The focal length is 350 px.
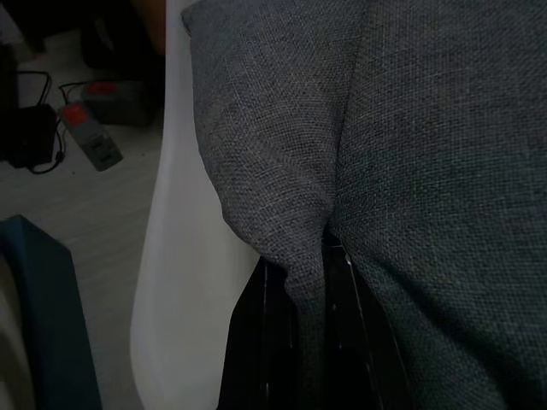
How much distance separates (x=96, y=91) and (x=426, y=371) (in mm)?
1070

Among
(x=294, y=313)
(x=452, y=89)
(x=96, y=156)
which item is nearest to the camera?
(x=294, y=313)

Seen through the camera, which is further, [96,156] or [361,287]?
[96,156]

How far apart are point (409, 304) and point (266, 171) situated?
4.7 cm

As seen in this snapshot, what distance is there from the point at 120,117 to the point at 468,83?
3.460 ft

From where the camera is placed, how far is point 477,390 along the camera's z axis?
0.241 feet

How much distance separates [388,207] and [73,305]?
0.852 m

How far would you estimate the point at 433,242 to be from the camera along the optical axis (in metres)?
0.083

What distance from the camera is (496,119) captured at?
0.279 feet

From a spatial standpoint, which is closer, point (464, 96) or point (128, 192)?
point (464, 96)

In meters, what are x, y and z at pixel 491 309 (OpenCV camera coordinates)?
(0.045, 0.022, 0.073)

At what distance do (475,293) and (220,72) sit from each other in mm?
94

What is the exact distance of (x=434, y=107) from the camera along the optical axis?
92 mm

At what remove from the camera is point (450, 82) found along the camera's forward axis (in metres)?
0.093

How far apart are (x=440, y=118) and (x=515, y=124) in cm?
1.7

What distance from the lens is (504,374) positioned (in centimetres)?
7.2

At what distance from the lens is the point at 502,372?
0.237 ft

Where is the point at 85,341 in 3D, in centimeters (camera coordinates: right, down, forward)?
(-41.1, 30.0, 75.4)

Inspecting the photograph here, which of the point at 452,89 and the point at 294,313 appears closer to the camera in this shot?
the point at 294,313

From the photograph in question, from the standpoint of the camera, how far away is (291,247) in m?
0.075

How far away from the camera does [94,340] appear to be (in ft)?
2.514

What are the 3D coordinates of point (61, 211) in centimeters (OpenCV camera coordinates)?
(-55.2, 2.4, 90.0)

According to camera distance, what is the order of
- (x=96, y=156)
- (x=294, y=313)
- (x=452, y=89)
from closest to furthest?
(x=294, y=313)
(x=452, y=89)
(x=96, y=156)
